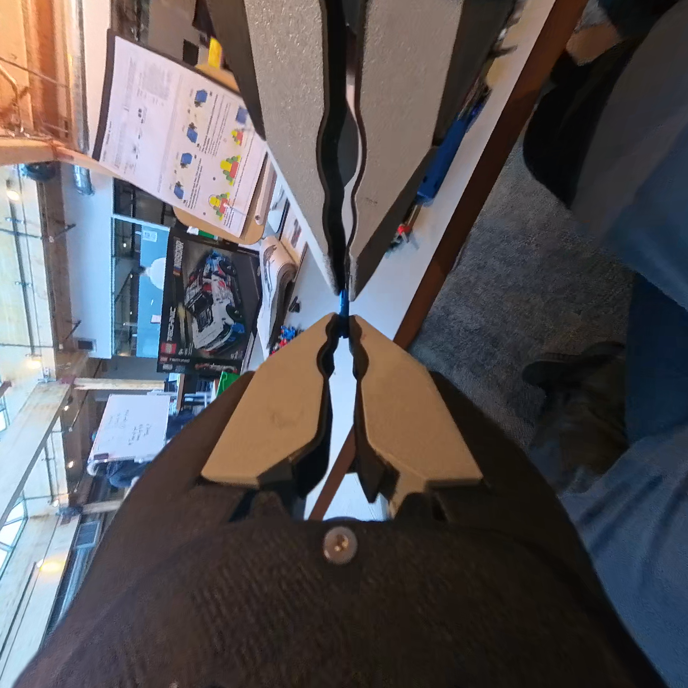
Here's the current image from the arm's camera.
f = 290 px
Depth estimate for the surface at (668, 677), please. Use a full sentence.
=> In this image, the depth of the surface at (668, 677) is roughly 20.7 cm.
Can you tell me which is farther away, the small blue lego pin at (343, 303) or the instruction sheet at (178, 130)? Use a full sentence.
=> In terms of distance to the camera, between the small blue lego pin at (343, 303) and the instruction sheet at (178, 130) the larger belongs to the instruction sheet.
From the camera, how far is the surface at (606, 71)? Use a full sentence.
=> The surface at (606, 71) has a depth from the camera of 27.6 cm.
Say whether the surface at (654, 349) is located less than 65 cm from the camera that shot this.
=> yes
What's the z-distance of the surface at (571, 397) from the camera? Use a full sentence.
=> The range from the camera to the surface at (571, 397) is 57.3 cm.
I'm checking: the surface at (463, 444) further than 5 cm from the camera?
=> yes
